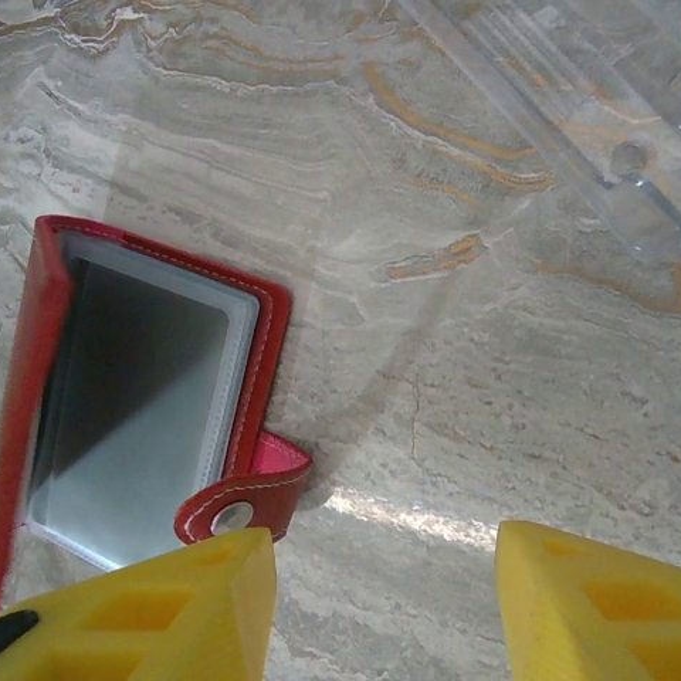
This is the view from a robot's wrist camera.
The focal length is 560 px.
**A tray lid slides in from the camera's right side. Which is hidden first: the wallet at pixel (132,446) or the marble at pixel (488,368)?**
the marble

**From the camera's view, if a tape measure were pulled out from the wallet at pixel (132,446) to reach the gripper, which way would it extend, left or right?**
right

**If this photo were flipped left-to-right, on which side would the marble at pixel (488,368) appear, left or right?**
left

